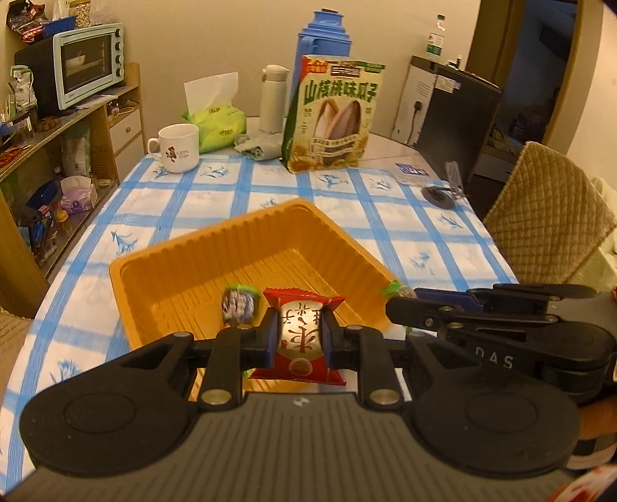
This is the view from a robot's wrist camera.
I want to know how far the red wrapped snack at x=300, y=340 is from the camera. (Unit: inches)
5.3 inches
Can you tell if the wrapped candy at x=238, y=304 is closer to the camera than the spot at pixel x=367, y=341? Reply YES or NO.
NO
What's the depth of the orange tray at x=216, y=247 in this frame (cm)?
33.8 centimeters
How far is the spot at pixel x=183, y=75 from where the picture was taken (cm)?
105.0 centimeters
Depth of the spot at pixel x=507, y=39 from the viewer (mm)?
1531 millimeters
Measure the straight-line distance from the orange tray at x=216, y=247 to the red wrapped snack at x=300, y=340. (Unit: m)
0.230 meters
